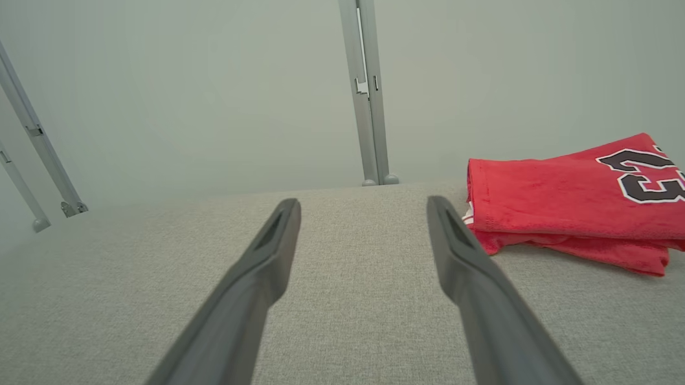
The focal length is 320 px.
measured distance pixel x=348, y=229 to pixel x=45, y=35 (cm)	99.2
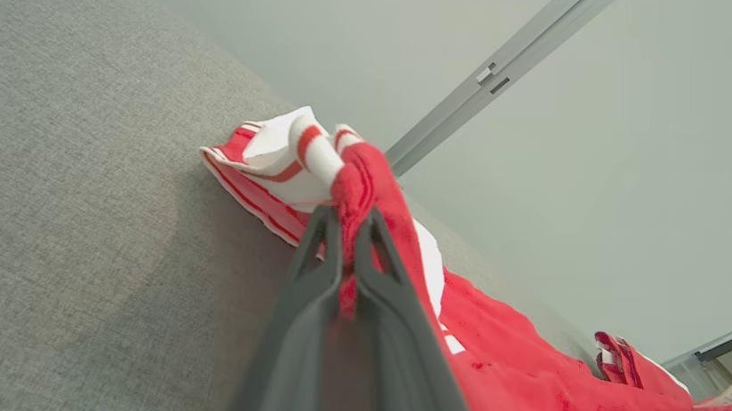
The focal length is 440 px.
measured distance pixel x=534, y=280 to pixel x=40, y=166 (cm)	98.4
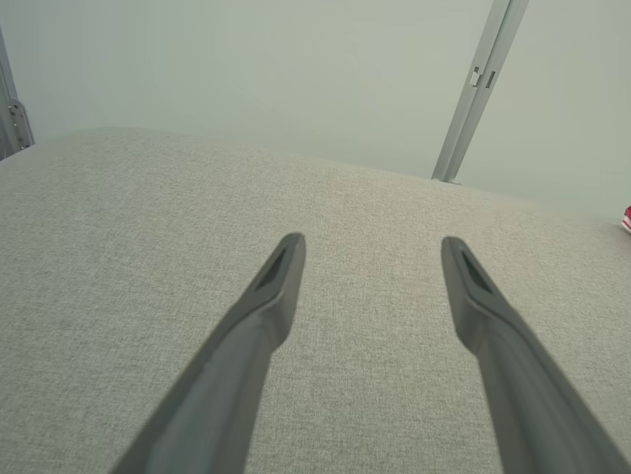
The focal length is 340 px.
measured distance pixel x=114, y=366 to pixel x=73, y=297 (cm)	6.4
